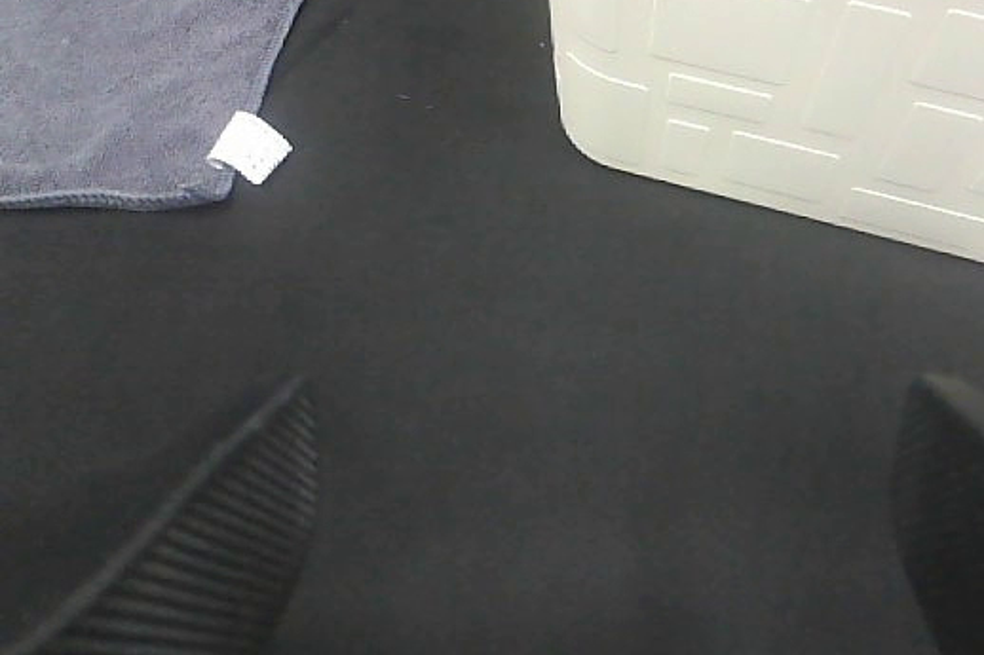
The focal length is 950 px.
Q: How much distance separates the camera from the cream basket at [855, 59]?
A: about 11.5 in
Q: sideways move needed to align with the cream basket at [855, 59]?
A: right: 3.2 in
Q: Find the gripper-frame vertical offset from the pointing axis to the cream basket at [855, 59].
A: up: 0.3 in
